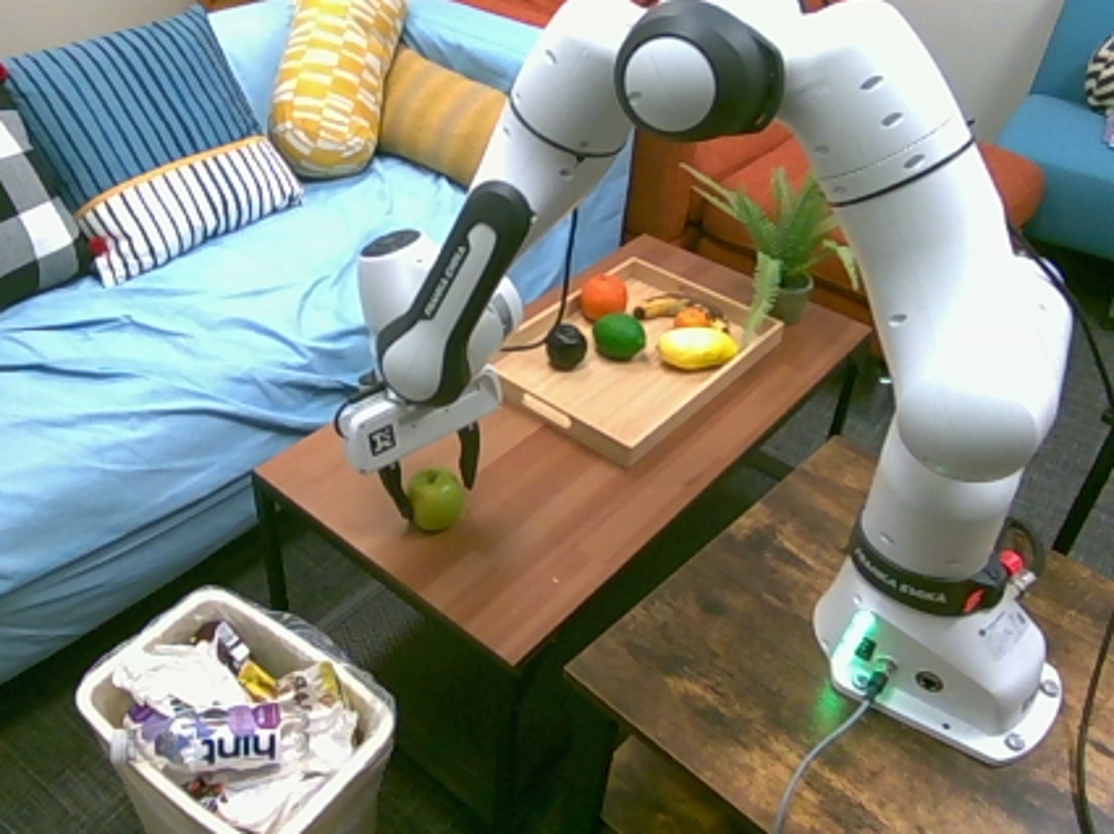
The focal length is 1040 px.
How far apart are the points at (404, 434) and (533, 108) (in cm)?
43.7
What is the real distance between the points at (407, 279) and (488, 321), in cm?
10.4
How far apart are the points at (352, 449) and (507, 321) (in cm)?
23.6
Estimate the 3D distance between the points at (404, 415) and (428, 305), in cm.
23.6
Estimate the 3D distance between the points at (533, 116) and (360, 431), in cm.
42.2
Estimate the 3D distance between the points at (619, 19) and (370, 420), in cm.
51.6
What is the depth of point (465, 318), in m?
0.963
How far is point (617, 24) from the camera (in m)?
0.838
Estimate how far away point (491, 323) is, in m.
1.042
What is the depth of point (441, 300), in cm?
96.5
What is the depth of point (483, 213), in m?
0.917
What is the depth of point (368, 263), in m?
1.087
